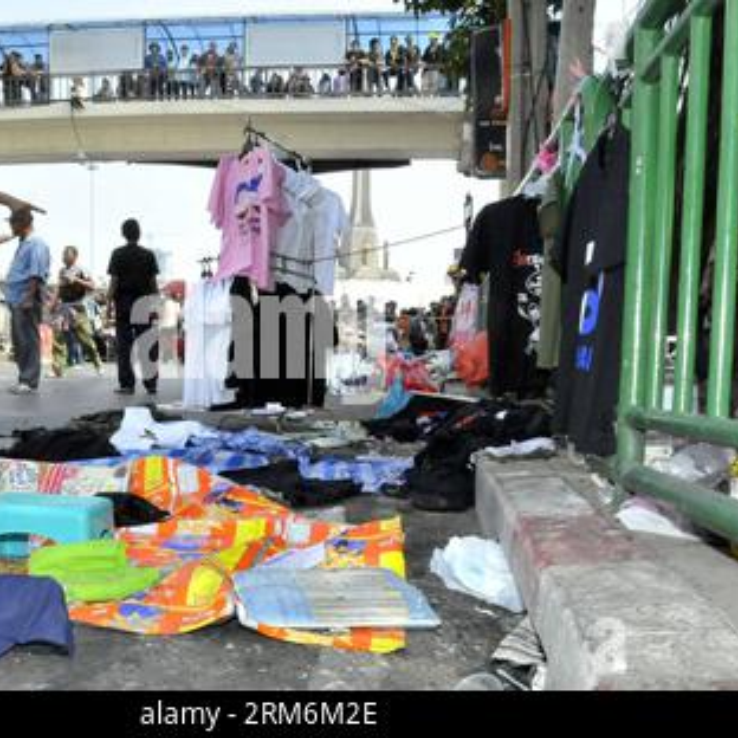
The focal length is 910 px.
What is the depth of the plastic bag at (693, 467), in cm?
253.7
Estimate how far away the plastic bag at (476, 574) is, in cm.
261.9
